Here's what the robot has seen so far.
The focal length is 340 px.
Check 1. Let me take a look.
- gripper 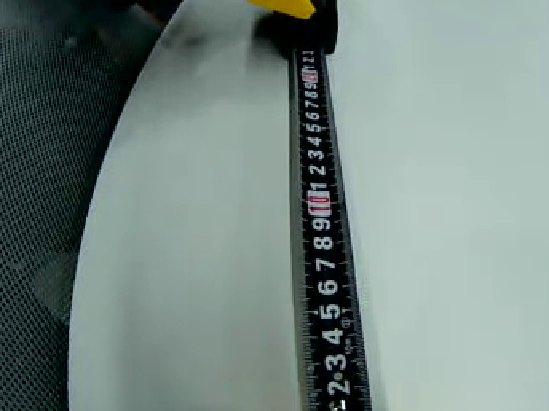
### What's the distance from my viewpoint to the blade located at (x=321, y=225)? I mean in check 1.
14.6 cm.

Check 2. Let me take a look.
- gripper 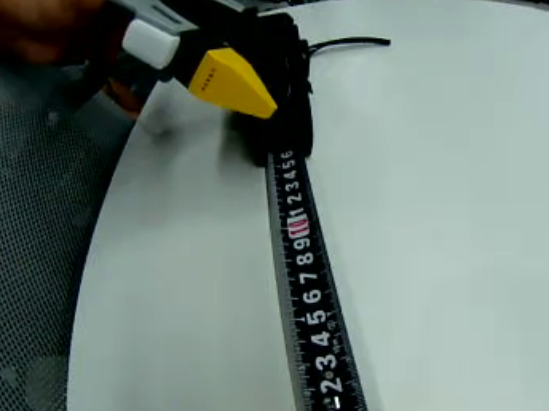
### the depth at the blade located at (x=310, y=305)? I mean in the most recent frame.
13.6 cm.

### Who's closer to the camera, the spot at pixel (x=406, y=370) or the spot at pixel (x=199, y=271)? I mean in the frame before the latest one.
The spot at pixel (x=406, y=370).

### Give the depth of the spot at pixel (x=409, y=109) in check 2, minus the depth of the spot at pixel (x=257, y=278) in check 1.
8.6 cm.

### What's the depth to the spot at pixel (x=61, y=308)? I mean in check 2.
20.9 cm.

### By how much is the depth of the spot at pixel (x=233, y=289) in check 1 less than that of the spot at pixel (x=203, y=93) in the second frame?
2.8 cm.

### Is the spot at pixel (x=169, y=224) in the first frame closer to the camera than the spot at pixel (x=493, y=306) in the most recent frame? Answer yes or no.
No.

